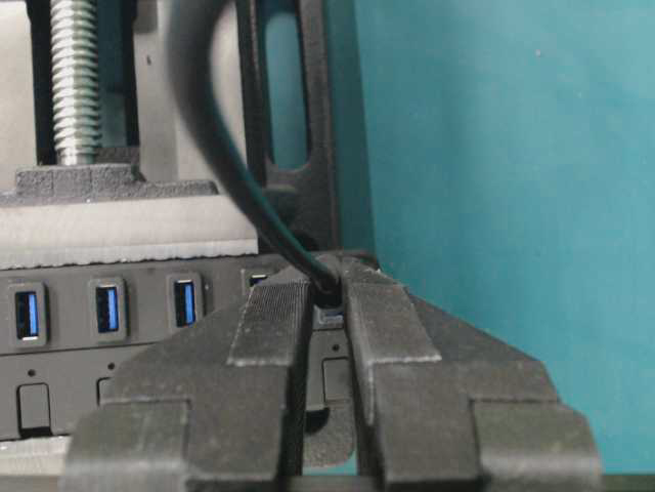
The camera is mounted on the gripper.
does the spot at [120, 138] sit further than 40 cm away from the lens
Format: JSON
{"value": false}

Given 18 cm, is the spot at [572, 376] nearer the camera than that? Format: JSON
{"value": false}

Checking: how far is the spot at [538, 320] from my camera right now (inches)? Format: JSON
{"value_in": 10.1}

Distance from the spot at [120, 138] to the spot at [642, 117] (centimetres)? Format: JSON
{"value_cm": 20.3}

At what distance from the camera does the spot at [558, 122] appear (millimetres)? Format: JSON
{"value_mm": 262}

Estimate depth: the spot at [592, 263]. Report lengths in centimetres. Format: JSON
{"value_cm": 26.1}

